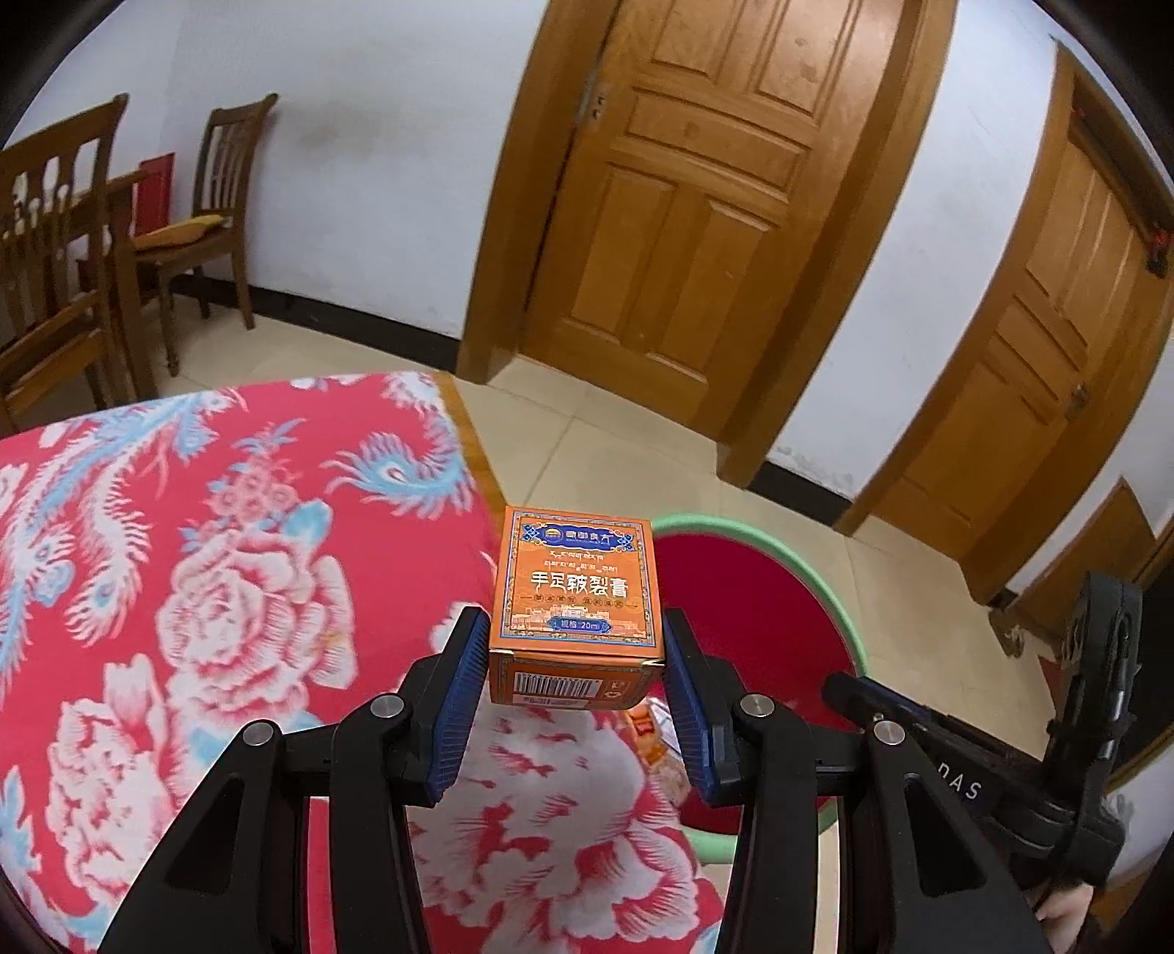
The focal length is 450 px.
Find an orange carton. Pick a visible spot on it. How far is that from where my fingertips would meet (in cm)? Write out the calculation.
Where the fingertips would meet: at (576, 620), depth ≈ 13.1 cm
Orange carton: at (577, 604), depth ≈ 11.3 cm
Forward = object depth - fingertip depth = 11.3 - 13.1 = -1.8 cm
Right of the fingertips ≈ 0.0 cm
Down from the fingertips ≈ -0.9 cm
Total distance = sqrt(forward^2 + right^2 + down^2) = sqrt((-1.8)^2 + 0.0^2 + (-0.9)^2) = 2.0 cm
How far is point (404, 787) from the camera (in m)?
0.062
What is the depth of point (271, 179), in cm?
101.8
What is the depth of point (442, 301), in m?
1.249
